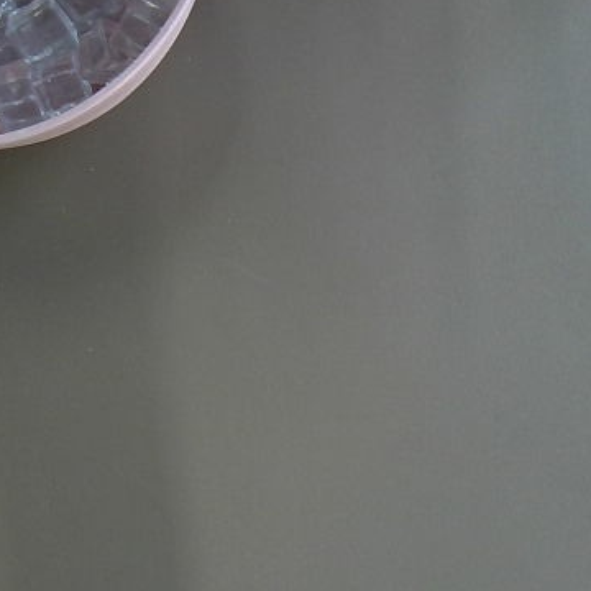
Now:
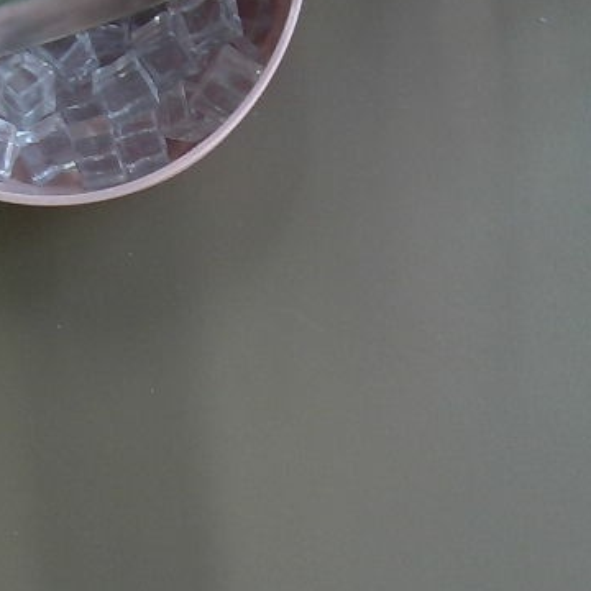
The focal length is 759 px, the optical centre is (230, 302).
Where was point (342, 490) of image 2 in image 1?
[291, 443]
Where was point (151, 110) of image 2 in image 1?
[72, 53]
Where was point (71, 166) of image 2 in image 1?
out of view
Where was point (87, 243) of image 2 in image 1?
[20, 200]
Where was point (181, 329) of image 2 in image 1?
[120, 285]
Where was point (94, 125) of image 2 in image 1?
[13, 71]
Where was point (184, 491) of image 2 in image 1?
[130, 451]
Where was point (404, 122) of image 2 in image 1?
[342, 62]
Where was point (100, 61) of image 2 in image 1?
[17, 3]
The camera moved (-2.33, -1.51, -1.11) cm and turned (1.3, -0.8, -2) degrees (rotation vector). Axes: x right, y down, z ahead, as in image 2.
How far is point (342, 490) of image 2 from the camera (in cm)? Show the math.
Same point in image 1: (291, 443)
Lens distortion: small
With the camera's turn undone = (291, 443) rotated by (-1.3, 0.8, 2) degrees = (297, 463)
Parallax in x = 297 - 342 = -45 px
Pixels from centre = 297 - 230 = 67 px
Depth = (focal length · move right - pixels from centre · move ahead) / parallax = (759 · (-2.33) - 67 · (-1.11)) / (-45) = (-1768.47 - (-74.37)) / (-45) = -1694.1 / (-45) = 37.6 cm
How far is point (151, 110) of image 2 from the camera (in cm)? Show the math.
Same point in image 1: (72, 53)
Lens distortion: small
With the camera's turn undone = (72, 53) rotated by (-1.3, 0.8, 2) degrees = (93, 67)
Parallax in x = 93 - 151 = -58 px
Pixels from centre = 93 - 230 = -137 px
Depth = (focal length · move right - pixels from centre · move ahead) / parallax = (759 · (-2.33) - (-137) · (-1.11)) / (-58) = (-1768.47 - 152.07) / (-58) = -1920.54 / (-58) = 33.1 cm
